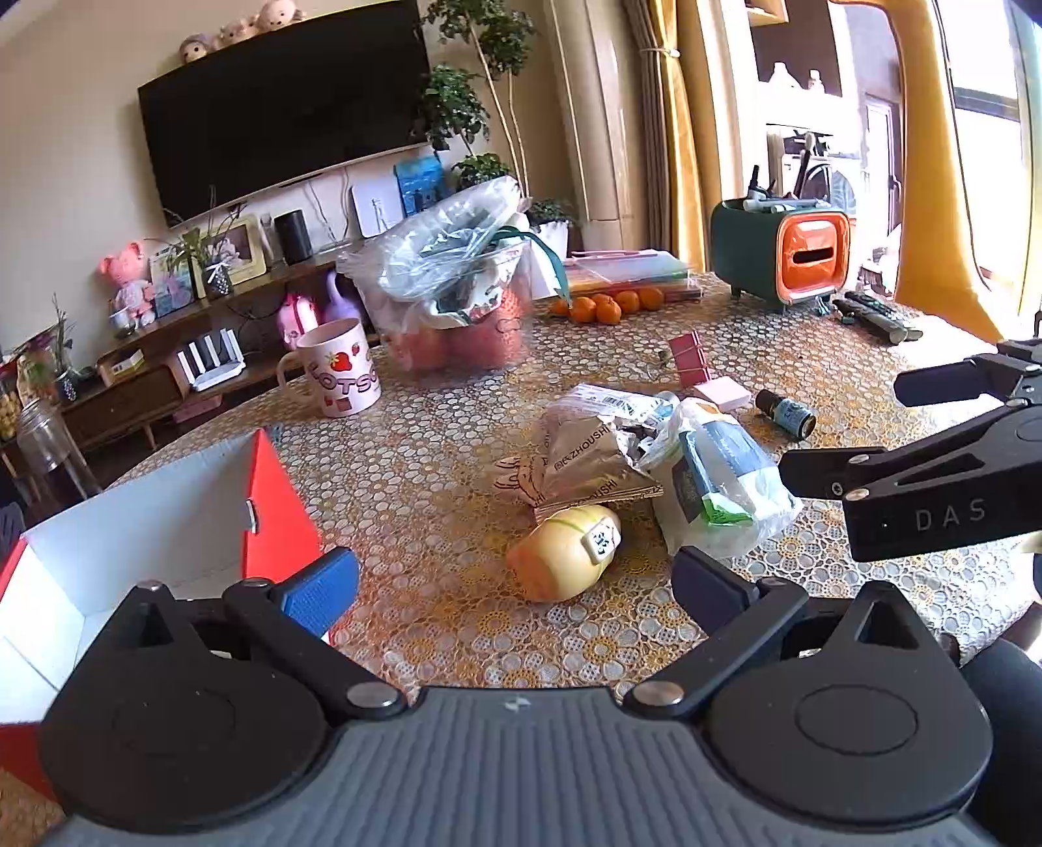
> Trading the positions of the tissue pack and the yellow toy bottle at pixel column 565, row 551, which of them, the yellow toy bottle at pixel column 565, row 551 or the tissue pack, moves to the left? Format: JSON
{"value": "the tissue pack"}
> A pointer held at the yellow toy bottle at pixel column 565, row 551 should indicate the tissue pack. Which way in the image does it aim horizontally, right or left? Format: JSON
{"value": "right"}
